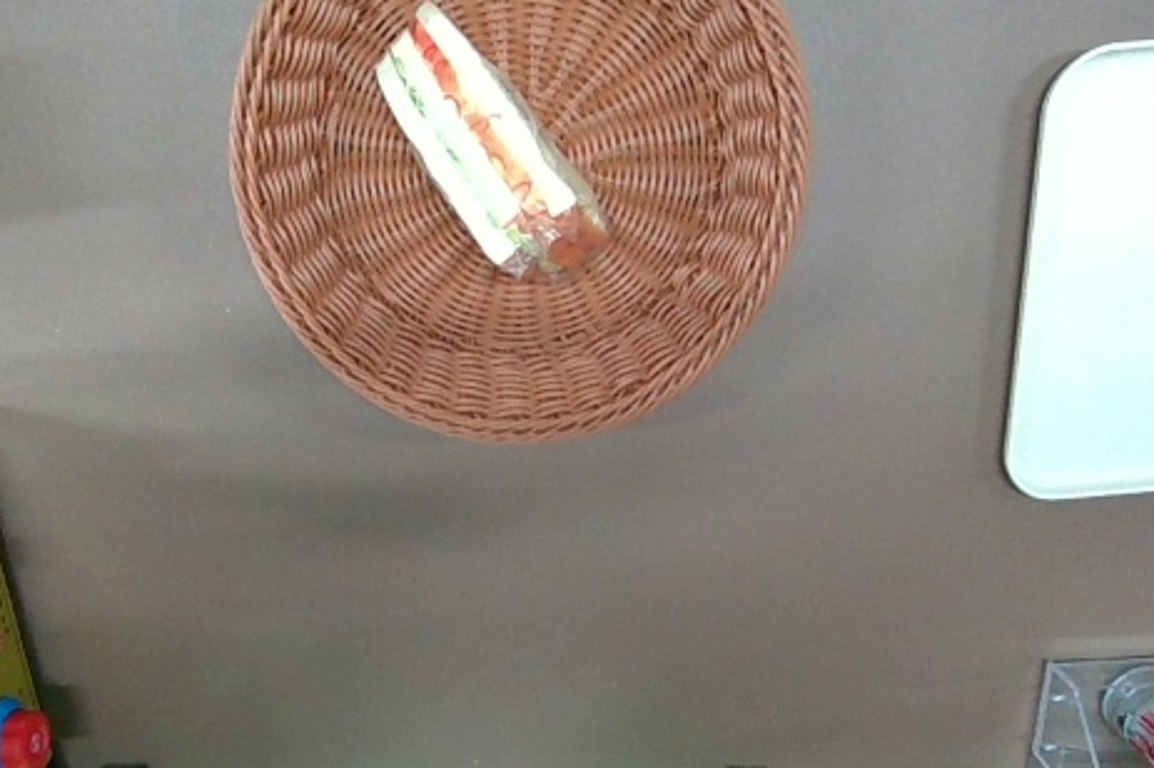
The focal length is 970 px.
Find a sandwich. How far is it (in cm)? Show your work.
Pixel: (489, 140)
Opposite edges: (398, 36), (569, 266)
Size in the image = sqrt((569 - 398)^2 + (266 - 36)^2) = 287 px
Actual size ≈ 14.1 cm
Depth = focal length * actual size / size in the image = 970 * 14.1 / 287 = 47.7 cm
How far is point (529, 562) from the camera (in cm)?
63.5
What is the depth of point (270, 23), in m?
0.463
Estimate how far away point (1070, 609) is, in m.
0.649
